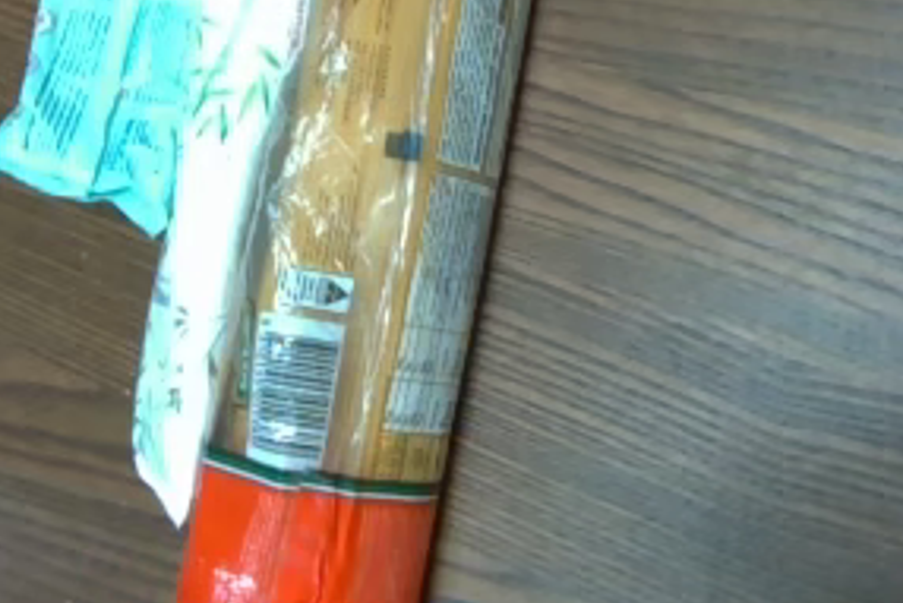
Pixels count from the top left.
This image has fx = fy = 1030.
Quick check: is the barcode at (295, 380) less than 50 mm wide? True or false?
true

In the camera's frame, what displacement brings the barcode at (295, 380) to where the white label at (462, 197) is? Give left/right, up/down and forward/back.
right 50 mm, then up 55 mm, then forward 25 mm

